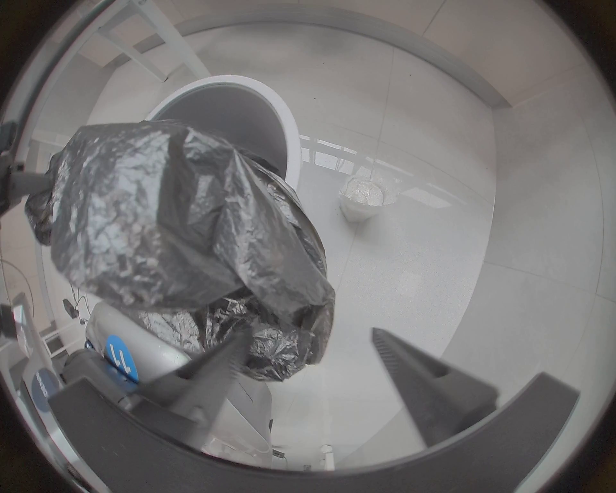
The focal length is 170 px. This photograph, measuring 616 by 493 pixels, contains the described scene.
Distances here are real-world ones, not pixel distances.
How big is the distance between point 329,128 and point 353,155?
91mm

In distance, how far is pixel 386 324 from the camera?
41.1 centimetres

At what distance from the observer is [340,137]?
35.5 centimetres

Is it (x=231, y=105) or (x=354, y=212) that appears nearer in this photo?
(x=231, y=105)

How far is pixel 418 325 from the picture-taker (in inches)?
16.26

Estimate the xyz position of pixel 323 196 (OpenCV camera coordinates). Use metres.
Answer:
(0.036, -0.116, 0.374)

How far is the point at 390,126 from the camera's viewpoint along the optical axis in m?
0.348

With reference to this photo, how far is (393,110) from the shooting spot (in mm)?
341

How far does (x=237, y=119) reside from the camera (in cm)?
18.0

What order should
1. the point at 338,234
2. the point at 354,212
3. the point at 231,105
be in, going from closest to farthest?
1. the point at 231,105
2. the point at 354,212
3. the point at 338,234

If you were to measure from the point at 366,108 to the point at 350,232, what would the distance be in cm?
33.3

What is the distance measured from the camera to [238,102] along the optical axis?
149 mm

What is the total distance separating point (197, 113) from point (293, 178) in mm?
180

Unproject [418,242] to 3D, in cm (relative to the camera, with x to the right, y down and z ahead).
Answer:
(28.6, -1.3, 38.4)

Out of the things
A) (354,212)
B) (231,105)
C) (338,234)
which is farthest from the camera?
(338,234)

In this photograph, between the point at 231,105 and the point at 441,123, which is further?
the point at 441,123

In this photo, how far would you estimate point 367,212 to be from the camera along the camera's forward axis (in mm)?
305

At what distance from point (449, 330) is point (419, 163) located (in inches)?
21.08

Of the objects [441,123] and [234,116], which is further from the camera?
[441,123]

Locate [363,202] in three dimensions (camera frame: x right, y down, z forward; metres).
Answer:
(0.102, -0.083, 0.292)

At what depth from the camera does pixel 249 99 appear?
0.456 ft

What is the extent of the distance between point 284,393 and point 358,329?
0.332m

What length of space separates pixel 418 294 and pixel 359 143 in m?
0.429
